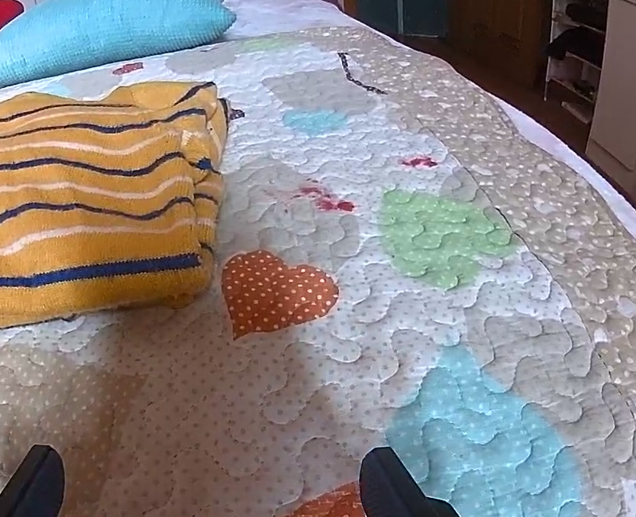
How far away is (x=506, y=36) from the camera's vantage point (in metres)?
2.353

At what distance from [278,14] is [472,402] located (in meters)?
0.888

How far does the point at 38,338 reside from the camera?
0.194 meters

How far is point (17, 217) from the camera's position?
191 millimetres

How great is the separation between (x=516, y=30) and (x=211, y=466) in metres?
2.763

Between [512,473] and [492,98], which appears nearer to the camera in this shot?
[512,473]

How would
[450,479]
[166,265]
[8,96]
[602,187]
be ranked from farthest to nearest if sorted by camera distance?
[8,96], [602,187], [166,265], [450,479]

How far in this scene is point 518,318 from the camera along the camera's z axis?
0.684ft

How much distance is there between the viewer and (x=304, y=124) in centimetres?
37.6

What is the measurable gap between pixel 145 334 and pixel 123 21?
1.835ft

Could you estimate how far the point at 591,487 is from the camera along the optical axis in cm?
14.5

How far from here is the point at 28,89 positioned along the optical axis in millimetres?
535

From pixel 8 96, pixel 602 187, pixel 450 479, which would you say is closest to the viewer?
pixel 450 479

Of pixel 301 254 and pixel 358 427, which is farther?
pixel 301 254

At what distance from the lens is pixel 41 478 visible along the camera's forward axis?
83mm

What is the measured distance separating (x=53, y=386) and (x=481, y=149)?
0.325 m

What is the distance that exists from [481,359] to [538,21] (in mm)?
2513

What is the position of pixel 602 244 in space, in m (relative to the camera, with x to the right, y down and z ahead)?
(0.184, -0.015, 0.261)

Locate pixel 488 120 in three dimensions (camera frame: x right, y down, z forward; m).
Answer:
(0.154, -0.124, 0.387)

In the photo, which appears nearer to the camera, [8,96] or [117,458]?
[117,458]

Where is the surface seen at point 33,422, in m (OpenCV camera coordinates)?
(-0.115, 0.066, 0.158)

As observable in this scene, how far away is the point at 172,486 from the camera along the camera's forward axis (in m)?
0.143

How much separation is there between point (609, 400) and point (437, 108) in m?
0.298
